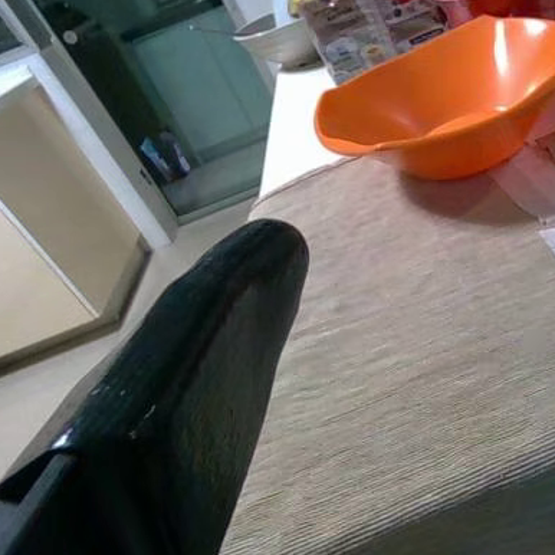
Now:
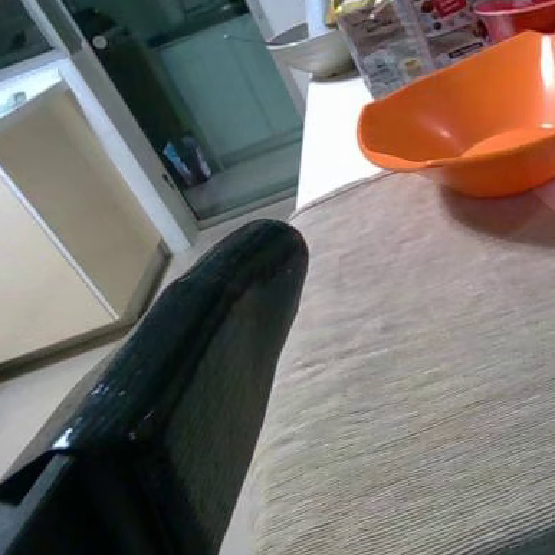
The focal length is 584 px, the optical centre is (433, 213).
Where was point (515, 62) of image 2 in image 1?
[470, 46]
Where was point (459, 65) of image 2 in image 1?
[417, 51]
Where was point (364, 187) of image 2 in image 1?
[325, 174]
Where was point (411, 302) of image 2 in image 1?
[365, 283]
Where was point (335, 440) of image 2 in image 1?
[285, 416]
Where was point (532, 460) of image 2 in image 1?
[469, 427]
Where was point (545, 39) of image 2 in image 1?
[499, 23]
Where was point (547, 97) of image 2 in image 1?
[500, 79]
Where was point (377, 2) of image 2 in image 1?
out of view
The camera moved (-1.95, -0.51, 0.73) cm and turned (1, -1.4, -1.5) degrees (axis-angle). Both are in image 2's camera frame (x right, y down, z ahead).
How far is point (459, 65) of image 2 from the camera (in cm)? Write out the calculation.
In image 1: (417, 51)
Lens distortion: small
Corrected for the turn = (417, 51) rotated by (-1, 1.4, 1.5) degrees = (435, 62)
Parallax in x = 435 − 459 = -24 px
Pixels from centre = 435 − 433 = 2 px
Depth = (focal length × move right − pixels from centre × move ahead) ÷ parallax = (584 × (-1.95) − 2 × 0.73) ÷ (-24) = (-1138.8 − 1.46) ÷ (-24) = -1140.26 ÷ (-24) = 47.5 cm
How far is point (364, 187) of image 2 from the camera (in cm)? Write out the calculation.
In image 1: (325, 174)
Lens distortion: small
Corrected for the turn = (325, 174) rotated by (-1, 1.4, 1.5) degrees = (341, 182)
Parallax in x = 341 − 364 = -23 px
Pixels from centre = 341 − 433 = -92 px
Depth = (focal length × move right − pixels from centre × move ahead) ÷ parallax = (584 × (-1.95) − (-92) × 0.73) ÷ (-23) = (-1138.8 − (-67.16)) ÷ (-23) = -1071.64 ÷ (-23) = 46.6 cm
